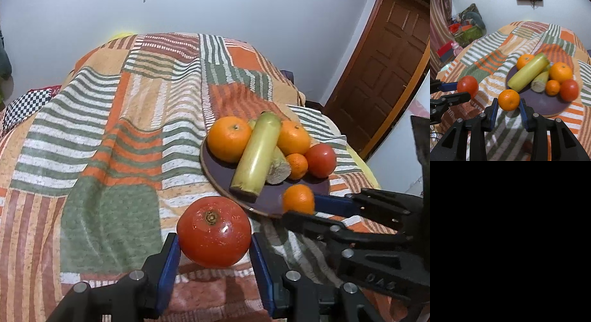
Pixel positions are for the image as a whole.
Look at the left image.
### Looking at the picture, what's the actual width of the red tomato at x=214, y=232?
Just about 0.044 meters.

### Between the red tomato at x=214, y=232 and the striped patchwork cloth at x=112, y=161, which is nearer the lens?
The red tomato is nearer the lens.

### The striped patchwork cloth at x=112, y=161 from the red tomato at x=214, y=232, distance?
Straight line: 0.173 meters.

